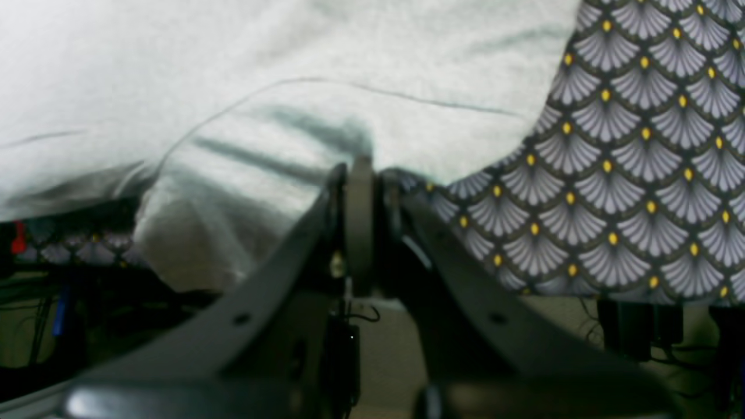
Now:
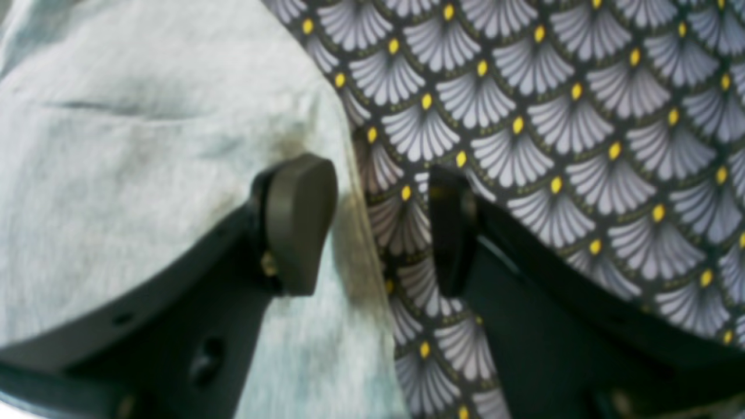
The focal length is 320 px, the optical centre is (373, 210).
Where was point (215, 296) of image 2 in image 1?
on the gripper
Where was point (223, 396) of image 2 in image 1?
on the gripper
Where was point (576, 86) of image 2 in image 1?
out of view
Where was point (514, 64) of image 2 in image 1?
out of view
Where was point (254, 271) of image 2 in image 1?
on the gripper
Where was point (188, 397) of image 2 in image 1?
on the gripper
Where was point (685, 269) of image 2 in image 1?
out of view
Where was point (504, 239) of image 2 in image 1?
on the gripper
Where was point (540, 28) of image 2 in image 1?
out of view
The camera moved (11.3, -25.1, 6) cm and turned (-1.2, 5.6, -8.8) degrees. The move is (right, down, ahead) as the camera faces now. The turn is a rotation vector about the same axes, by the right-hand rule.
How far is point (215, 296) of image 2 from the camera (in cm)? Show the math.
Match in image 1: it moves with the camera, so can't triangulate
Depth ≈ 6.8 cm
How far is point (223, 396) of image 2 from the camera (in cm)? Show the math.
Match in image 1: it moves with the camera, so can't triangulate
Depth ≈ 7.2 cm
